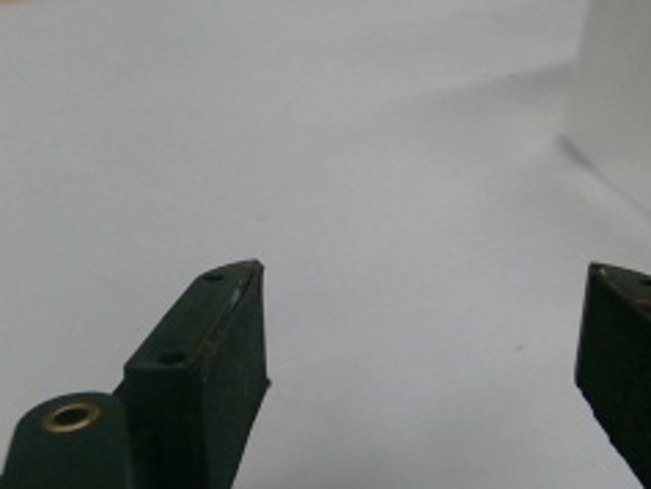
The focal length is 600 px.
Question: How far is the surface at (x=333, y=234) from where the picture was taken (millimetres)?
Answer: 228 mm

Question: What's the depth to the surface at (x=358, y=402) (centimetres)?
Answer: 17.5 cm

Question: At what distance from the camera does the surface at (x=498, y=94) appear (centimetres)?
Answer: 30.4 cm

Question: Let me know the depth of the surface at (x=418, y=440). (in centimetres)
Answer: 16.6 cm

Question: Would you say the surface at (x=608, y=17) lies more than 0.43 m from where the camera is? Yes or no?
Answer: no

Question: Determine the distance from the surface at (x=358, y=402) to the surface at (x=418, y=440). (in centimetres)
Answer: 2.1 cm

